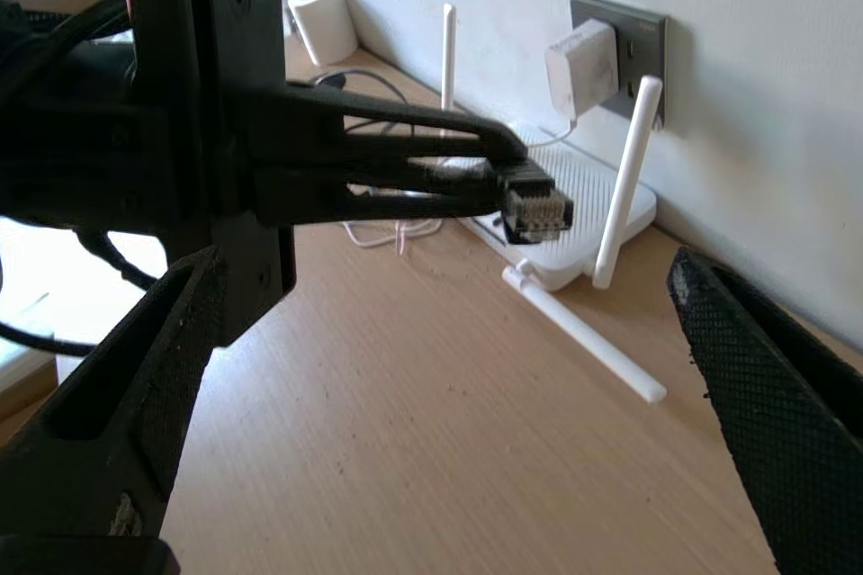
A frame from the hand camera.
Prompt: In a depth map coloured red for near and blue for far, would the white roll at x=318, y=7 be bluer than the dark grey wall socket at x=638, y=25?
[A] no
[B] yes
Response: B

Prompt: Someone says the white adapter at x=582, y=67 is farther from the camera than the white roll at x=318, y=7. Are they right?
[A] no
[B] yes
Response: A

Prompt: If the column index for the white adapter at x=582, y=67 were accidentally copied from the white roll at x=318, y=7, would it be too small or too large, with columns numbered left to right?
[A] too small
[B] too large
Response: A

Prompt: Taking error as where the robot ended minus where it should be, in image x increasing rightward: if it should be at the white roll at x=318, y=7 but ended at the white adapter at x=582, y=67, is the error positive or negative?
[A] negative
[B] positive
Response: B

